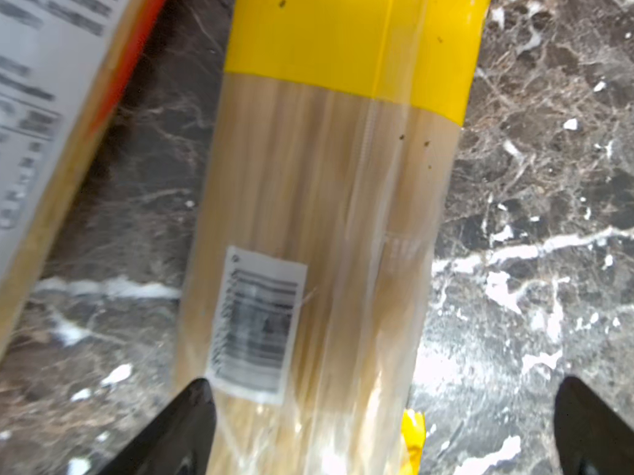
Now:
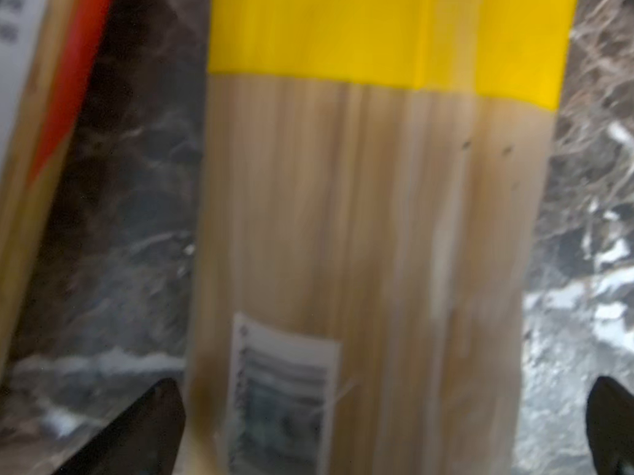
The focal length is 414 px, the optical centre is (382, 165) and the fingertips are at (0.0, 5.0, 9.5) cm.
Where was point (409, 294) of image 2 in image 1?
[356, 233]
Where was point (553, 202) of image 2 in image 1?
[462, 193]
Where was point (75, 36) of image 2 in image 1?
[135, 37]
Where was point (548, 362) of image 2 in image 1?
[452, 311]
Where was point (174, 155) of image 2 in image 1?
[185, 130]
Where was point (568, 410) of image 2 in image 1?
[464, 350]
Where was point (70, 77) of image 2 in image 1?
[127, 64]
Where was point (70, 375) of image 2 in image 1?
[81, 296]
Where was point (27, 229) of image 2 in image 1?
[78, 170]
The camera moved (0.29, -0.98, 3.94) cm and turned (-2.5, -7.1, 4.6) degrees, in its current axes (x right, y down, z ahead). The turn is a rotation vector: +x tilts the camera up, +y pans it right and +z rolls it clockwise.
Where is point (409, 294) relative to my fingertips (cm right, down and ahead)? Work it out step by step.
Match in image 1: (356, 233)
Lens distortion: small
With the camera's turn undone = (356, 233) rotated by (2.5, 7.1, -4.6) degrees = (412, 214)
Shift in y = 214 − 294 = -80 px
Pixels from centre = 214 − 165 = 49 px
Depth = (focal length × move down − pixels from centre × move ahead) ÷ shift = (414 × (-0.98) − 49 × 3.94) ÷ (-80) = (-405.72 − 193.06) ÷ (-80) = -598.78 ÷ (-80) = 7.5 cm
Right of the camera = (x − centre x) × depth ÷ focal length = (409 − 382) × 7.5 ÷ 414 = 0.5 cm
Down from the camera = (y − centre y) × depth ÷ focal length = (294 − 165) × 7.5 ÷ 414 = 2.3 cm
Offset = (right, down, depth) − fingertips = (0.5, 2.3, 7.5) − (0.0, 5.0, 9.5) = (0.5, -2.7, -2.0) cm
Would closing now pinch that exact spot? no
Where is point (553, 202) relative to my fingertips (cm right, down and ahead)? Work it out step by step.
Match in image 1: (462, 193)
Lens distortion: small
With the camera's turn undone = (462, 193) rotated by (2.5, 7.1, -4.6) degrees = (518, 167)
Shift in x = 518 − 553 = -35 px
Pixels from centre = 518 − 382 = 136 px
Depth = (focal length × move right − pixels from centre × move ahead) ÷ shift = (414 × 0.29 − 136 × 3.94) ÷ (-35) = (120.06 − 535.84) ÷ (-35) = -415.78 ÷ (-35) = 11.9 cm
Right of the camera = (x − centre x) × depth ÷ focal length = (553 − 382) × 11.9 ÷ 414 = 4.9 cm
Down from the camera = (y − centre y) × depth ÷ focal length = (202 − 165) × 11.9 ÷ 414 = 1.1 cm
Offset = (right, down, depth) − fingertips = (4.9, 1.1, 11.9) − (0.0, 5.0, 9.5) = (4.9, -3.9, 2.4) cm
Would closing now pinch that exact spot? no
